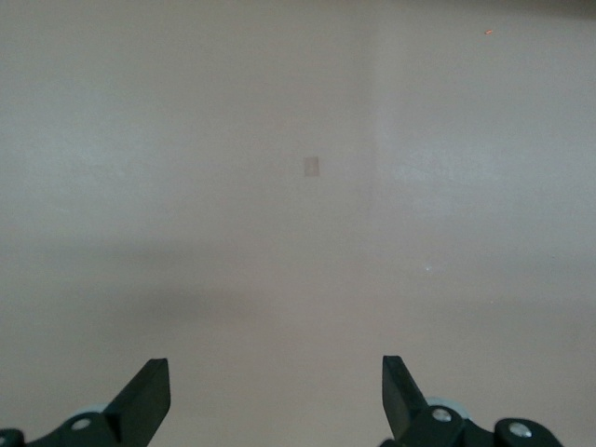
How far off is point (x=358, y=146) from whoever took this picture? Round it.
It's about 0.56 metres away.
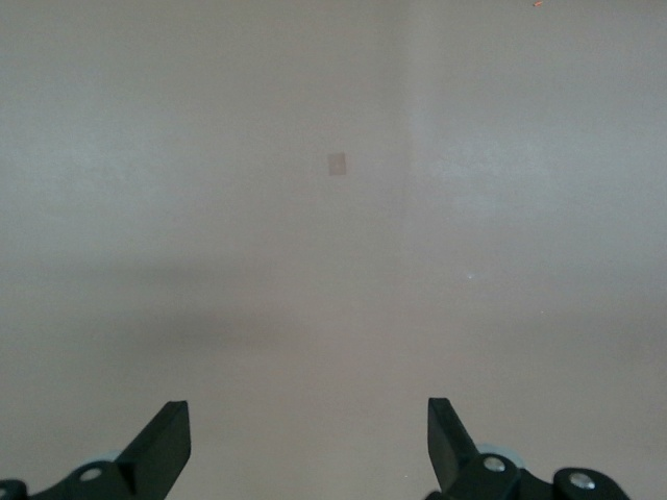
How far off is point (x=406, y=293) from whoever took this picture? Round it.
It's about 0.58 metres away.
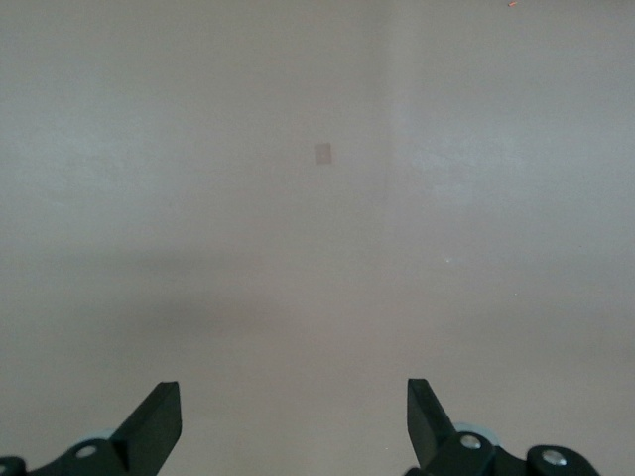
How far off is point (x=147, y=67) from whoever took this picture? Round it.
It's about 0.54 metres away.
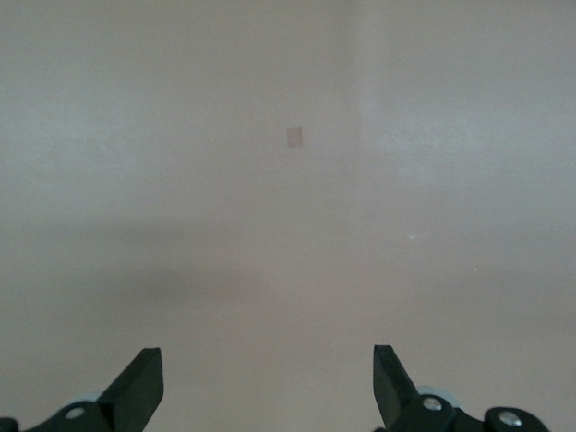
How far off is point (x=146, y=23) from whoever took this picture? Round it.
It's about 0.53 metres away.
